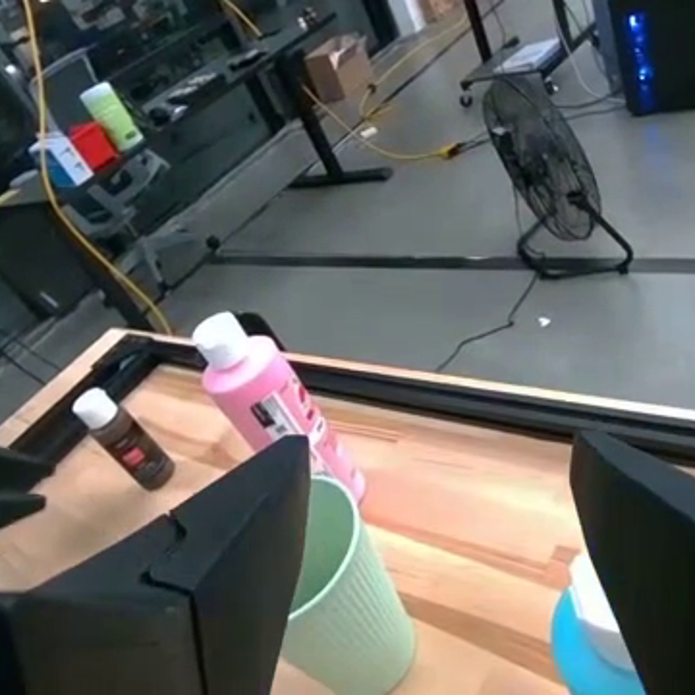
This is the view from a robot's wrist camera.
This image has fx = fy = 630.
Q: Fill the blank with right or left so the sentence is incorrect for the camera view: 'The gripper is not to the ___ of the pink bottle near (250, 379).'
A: right
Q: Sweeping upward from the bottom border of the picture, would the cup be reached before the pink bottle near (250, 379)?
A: yes
